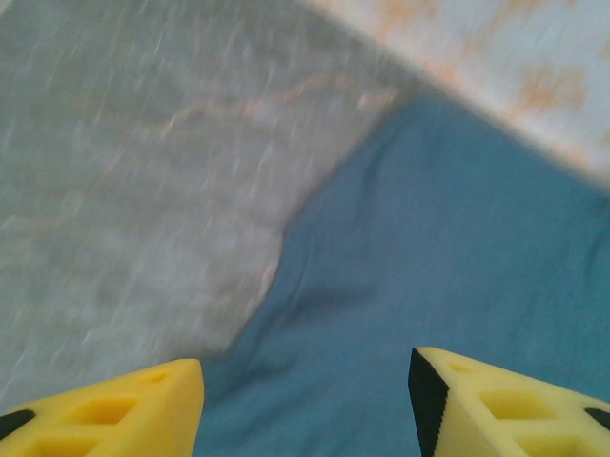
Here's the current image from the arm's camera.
Question: Can you tell how far the cloth @ <429, 257> is from the camera, in mm?
Answer: I'd estimate 298 mm.

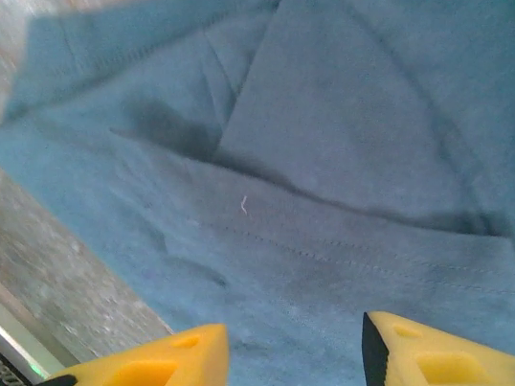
Question: Can you tell how far the dark cloth @ <370, 154> is from the camera, in mm?
Answer: I'd estimate 140 mm.

